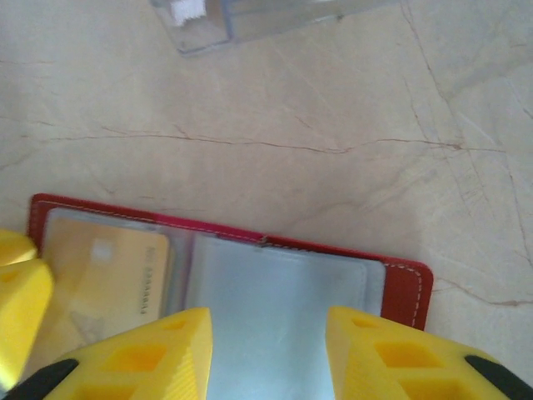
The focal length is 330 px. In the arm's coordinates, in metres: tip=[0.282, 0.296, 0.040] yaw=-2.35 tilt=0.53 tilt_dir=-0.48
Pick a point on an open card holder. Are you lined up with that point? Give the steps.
Open card holder: pixel (279, 279)
Where the gripper would land: (279, 300)
Offset right in the picture ≈ 0.000 m
Offset up in the picture ≈ 0.007 m
Picture right, in the arm's axes = (cos(yaw), sin(yaw)) = (cos(-2.35), sin(-2.35)) = (-0.703, -0.711)
Picture up, in the arm's axes = (-sin(yaw), cos(yaw)) = (0.711, -0.703)
Move = offset right × picture right + offset up × picture up = 0.000 × (-0.703, -0.711) + 0.007 × (0.711, -0.703) = (0.005, -0.005) m
Goal = tip + move = (0.282, 0.296) + (0.005, -0.005) = (0.287, 0.291) m
Distance to move = √(0.005² + (-0.005)²) = 0.007 m
Lined up (within 0.02 m)? 0.007 < 0.02, so yes
